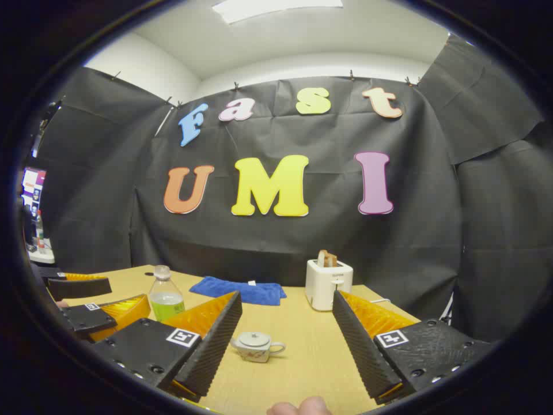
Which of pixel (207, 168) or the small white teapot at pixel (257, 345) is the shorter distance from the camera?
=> The small white teapot at pixel (257, 345).
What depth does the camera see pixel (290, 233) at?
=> 791 mm.
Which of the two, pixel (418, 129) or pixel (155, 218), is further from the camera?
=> Pixel (155, 218).
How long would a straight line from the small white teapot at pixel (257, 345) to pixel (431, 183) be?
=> 928 mm.
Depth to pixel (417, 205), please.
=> 653 mm.
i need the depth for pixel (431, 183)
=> 641 mm.
